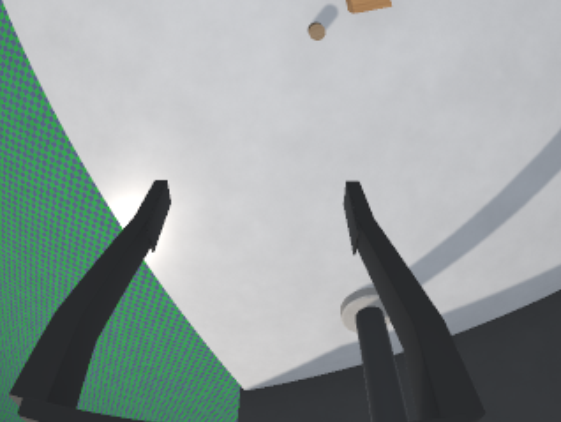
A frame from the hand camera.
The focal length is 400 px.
Question: Where along the depth axis is point 478,140, counting from the camera (cm)? Number only.
Answer: 48.8

Question: What distance separates point 337,325 from point 357,115 (cm)? Number only.
Answer: 36.5

Question: What is the distance between the camera and point 196,371 (cm)? Number only.
Answer: 221.9

Question: Along the viewing direction, how far away is point 337,325 (cm)? Number only.
Answer: 66.5

Question: distance from camera to point 468,214 (cm)? Number only.
Answer: 54.8

